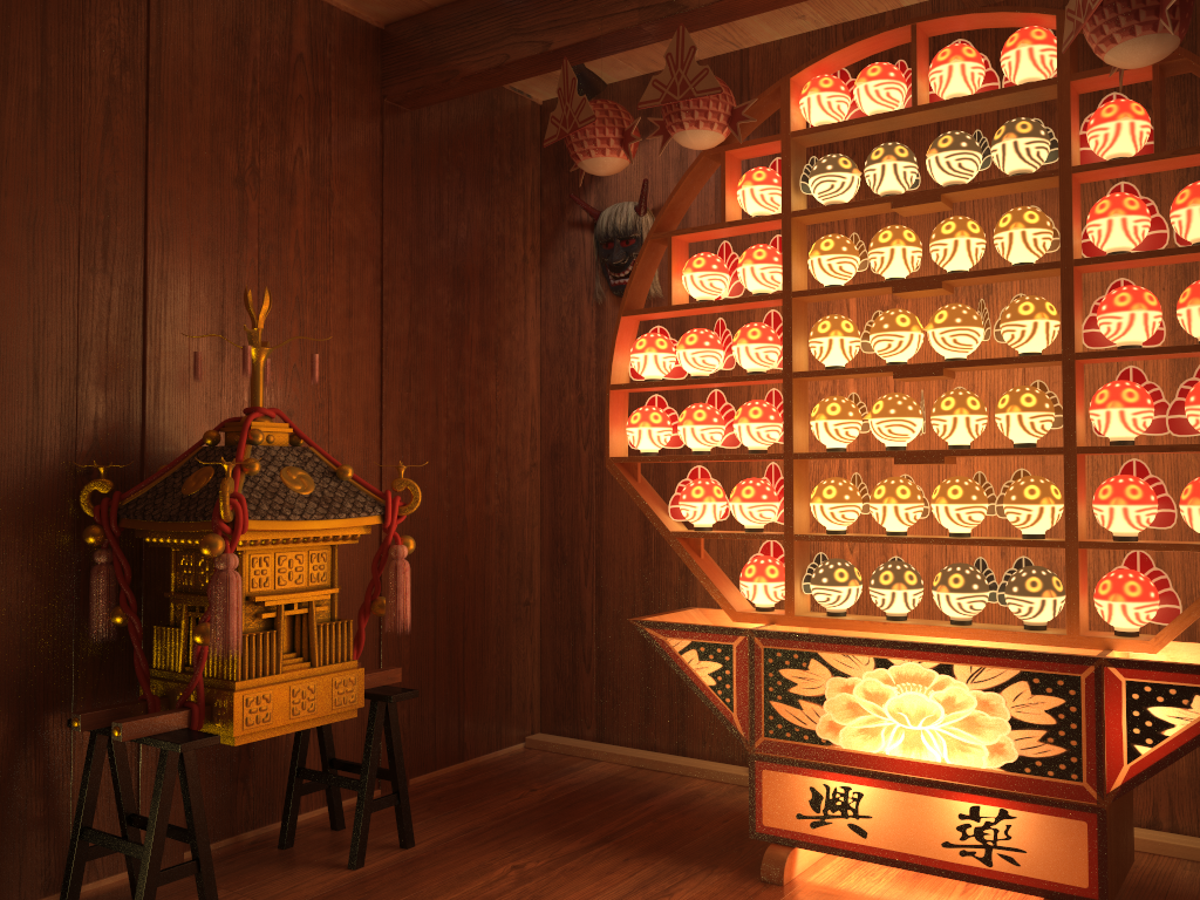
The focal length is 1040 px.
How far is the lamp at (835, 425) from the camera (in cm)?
280.0
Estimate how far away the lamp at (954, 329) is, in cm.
264.3
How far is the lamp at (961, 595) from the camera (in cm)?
260.9
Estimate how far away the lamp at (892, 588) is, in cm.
269.4
